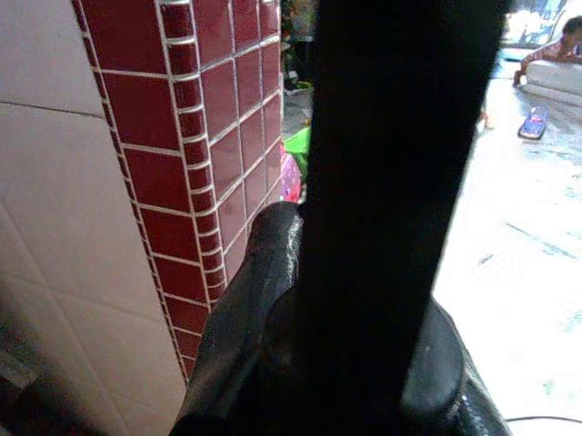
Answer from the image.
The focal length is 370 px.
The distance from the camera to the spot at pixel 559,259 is 123.8 cm.
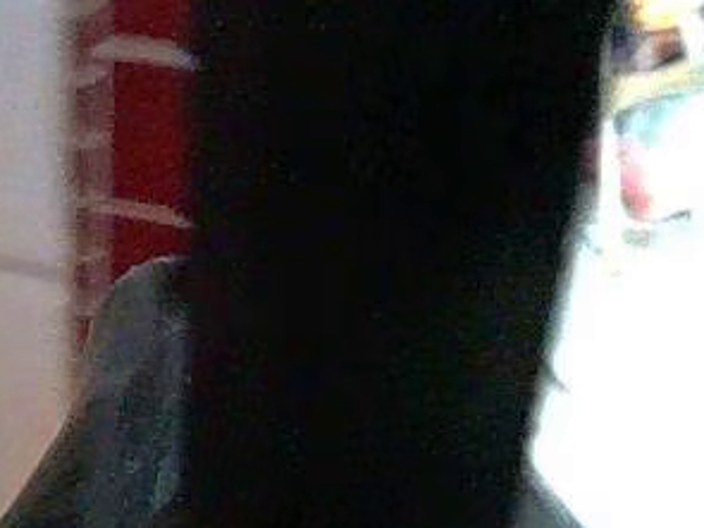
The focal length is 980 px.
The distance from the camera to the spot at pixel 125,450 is 6.7 cm.
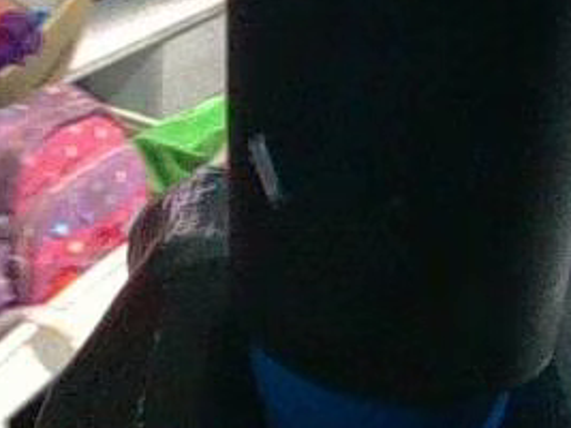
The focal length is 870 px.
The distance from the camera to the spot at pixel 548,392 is 6.3 cm.
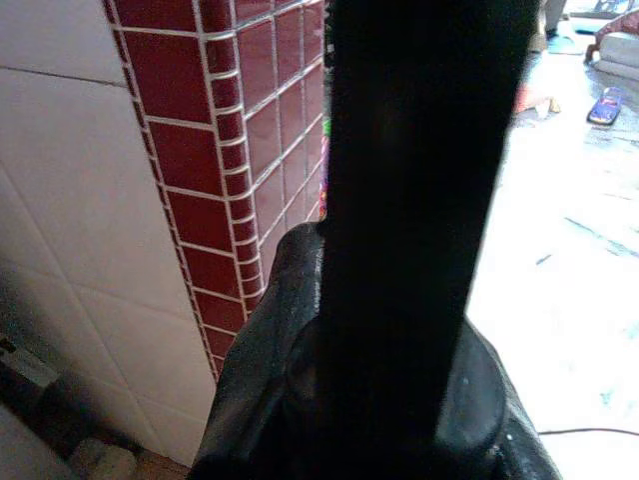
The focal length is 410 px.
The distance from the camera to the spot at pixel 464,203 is 5.1 cm.
